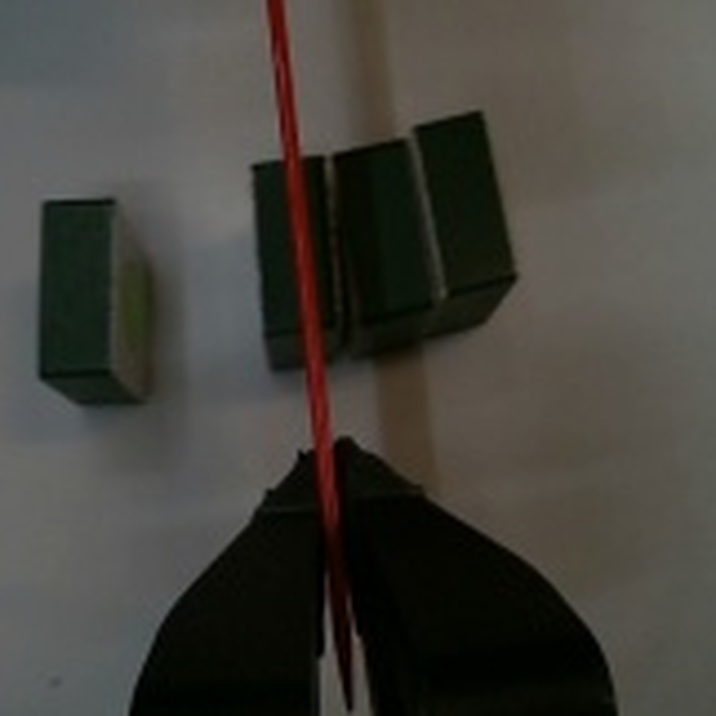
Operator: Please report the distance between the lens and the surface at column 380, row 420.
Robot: 19.5 centimetres
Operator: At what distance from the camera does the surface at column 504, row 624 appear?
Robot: 8.0 centimetres
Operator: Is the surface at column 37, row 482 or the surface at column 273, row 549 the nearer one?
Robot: the surface at column 273, row 549
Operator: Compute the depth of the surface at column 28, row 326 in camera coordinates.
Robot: 19.8 centimetres
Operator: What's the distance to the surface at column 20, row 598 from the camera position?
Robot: 18.5 centimetres
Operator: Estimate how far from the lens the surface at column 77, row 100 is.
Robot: 21.1 centimetres
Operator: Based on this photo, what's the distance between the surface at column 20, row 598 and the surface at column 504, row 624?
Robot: 15.6 centimetres
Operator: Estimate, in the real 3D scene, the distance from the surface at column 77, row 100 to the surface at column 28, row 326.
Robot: 5.6 centimetres
